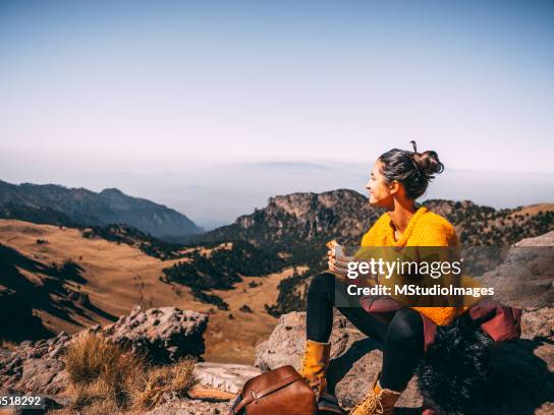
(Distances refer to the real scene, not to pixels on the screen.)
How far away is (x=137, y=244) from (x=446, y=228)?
65755 millimetres

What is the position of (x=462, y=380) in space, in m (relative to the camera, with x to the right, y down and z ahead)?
(1.62, 1.51, 3.06)

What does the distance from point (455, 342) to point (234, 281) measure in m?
54.1

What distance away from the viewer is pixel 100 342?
5633mm

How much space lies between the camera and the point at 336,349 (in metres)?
4.49

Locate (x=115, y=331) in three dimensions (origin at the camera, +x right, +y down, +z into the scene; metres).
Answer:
(-3.44, 2.64, 7.57)

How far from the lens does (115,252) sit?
50.5 m

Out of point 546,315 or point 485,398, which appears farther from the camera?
point 546,315

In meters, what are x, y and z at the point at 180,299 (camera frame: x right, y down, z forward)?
(-10.05, 9.65, 36.99)

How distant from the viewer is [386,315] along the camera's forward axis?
3294 mm

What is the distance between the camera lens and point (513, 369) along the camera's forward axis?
145 inches

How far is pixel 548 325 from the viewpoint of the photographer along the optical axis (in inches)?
184

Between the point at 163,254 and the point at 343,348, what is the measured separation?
5626 cm

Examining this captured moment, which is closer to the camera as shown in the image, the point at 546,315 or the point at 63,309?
the point at 546,315

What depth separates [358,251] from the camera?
3.73m

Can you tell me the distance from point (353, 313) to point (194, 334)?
5309 mm

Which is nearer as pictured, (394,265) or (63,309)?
(394,265)

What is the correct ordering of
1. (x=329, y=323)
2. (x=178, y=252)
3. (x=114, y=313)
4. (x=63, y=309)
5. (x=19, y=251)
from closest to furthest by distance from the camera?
(x=329, y=323) → (x=63, y=309) → (x=114, y=313) → (x=19, y=251) → (x=178, y=252)

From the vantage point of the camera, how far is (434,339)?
2.96m

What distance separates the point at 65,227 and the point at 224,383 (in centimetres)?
7060

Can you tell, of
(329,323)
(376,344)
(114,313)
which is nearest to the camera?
(329,323)

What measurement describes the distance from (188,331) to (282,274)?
60.5 metres

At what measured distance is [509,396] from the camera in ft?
11.4
